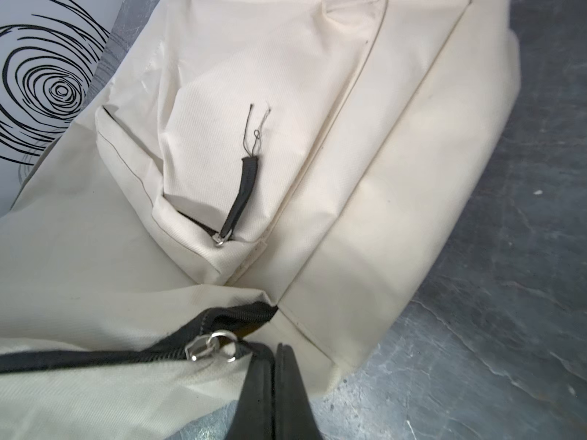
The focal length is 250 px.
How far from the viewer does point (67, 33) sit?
0.43 metres

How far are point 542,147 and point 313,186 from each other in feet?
0.40

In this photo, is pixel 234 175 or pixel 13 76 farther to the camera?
pixel 13 76

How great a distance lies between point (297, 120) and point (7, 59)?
601mm

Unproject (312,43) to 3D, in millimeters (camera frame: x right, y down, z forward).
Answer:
(11, -103, 155)

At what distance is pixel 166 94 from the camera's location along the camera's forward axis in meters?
0.19

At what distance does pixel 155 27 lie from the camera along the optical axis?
0.25 meters

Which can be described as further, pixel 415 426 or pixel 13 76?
pixel 13 76

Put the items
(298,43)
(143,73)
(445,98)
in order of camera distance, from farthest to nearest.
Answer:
(143,73) → (298,43) → (445,98)

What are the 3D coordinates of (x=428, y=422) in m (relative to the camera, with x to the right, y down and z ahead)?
(0.075, 0.107, 0.146)

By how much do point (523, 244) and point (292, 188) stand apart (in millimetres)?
126

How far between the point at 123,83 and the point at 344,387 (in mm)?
345

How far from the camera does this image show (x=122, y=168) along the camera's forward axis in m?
0.21

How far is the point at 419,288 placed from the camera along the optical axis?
0.16 metres

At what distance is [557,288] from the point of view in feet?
0.44

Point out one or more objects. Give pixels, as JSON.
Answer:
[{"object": "silver slider", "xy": [200, 349]}]

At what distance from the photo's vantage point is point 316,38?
0.509 ft

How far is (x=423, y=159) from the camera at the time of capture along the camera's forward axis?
12.8 centimetres
